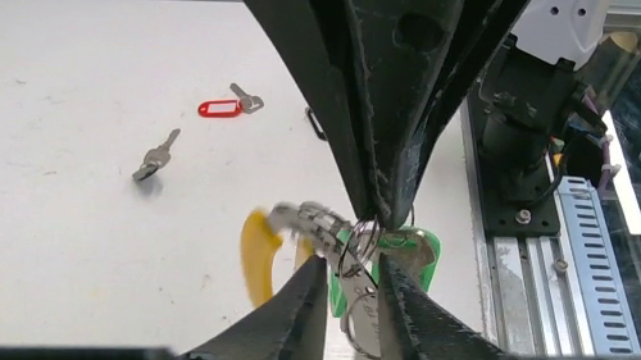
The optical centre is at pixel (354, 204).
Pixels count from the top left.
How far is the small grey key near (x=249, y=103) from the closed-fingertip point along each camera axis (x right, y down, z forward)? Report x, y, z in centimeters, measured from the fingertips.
(-11.5, -13.0, 40.2)

